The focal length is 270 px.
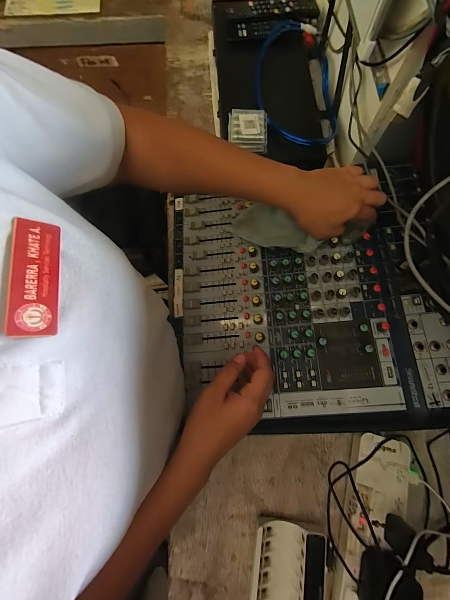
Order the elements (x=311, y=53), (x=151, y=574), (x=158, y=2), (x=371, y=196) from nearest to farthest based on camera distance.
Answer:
(x=371, y=196), (x=311, y=53), (x=158, y=2), (x=151, y=574)

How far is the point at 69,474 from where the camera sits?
0.156 m

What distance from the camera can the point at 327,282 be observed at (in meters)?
0.357

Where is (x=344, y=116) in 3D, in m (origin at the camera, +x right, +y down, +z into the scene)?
(0.227, -0.344, 0.456)

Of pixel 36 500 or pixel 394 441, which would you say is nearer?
pixel 36 500

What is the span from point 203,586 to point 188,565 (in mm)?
28

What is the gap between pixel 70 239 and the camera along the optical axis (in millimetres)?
178

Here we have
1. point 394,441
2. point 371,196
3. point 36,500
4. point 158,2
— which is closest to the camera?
point 36,500

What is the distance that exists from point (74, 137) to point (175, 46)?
0.547 metres

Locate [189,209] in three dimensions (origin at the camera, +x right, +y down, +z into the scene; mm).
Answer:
(-51, -147, 420)

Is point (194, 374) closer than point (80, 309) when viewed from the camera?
No

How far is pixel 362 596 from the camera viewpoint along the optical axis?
295 millimetres

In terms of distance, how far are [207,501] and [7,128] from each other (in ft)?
1.435

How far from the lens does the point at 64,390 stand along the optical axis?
0.162m

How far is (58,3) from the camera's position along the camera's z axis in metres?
0.613

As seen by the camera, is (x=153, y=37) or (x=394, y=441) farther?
(x=153, y=37)

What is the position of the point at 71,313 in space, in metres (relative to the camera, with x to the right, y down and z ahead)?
(-0.087, 0.006, 0.166)

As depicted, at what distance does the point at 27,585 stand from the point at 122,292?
0.149 meters

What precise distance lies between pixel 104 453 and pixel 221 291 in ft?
0.818

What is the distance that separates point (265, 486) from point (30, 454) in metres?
0.321

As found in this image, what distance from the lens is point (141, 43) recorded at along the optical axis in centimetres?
64.7

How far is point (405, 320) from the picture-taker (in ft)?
1.044

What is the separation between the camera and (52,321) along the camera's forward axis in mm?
157
